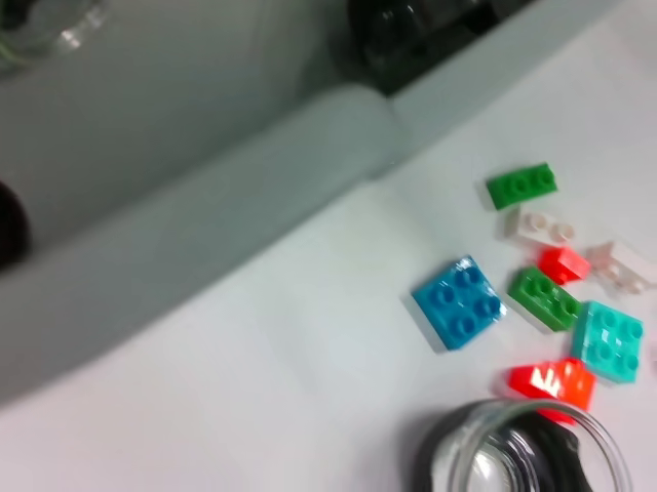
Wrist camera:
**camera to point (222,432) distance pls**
Its depth is about 235 mm.

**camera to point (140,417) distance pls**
Its depth is about 226 mm.

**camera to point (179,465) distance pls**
Its depth is about 227 mm.

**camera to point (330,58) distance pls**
Its depth is about 286 mm.

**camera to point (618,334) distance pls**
Its depth is about 294 mm.

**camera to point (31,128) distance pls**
Its depth is about 237 mm.

